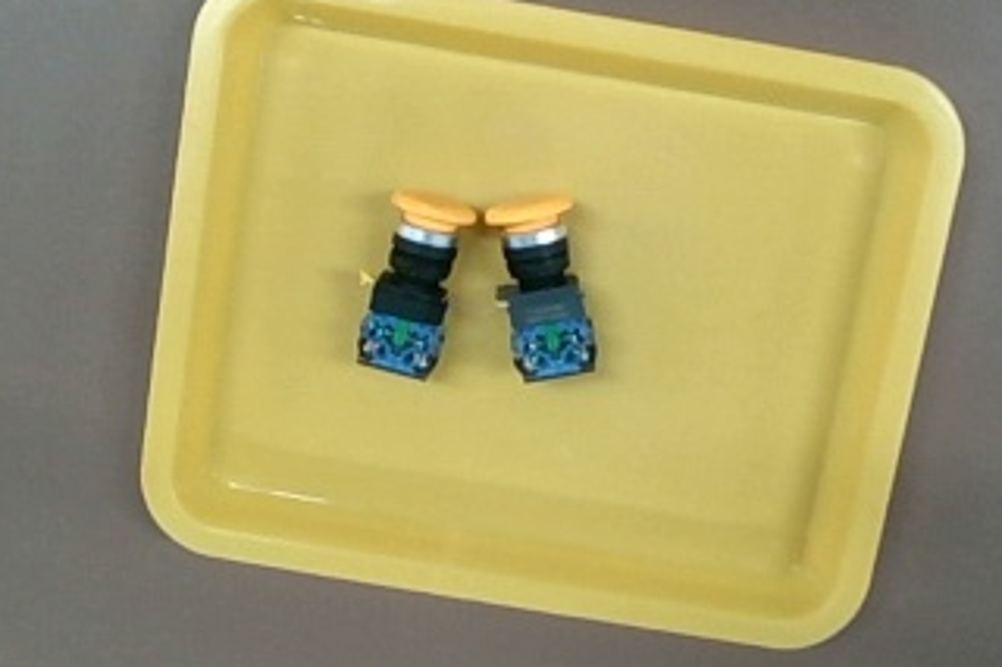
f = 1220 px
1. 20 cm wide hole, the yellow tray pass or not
no
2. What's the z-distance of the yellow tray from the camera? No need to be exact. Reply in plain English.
57 cm or so.
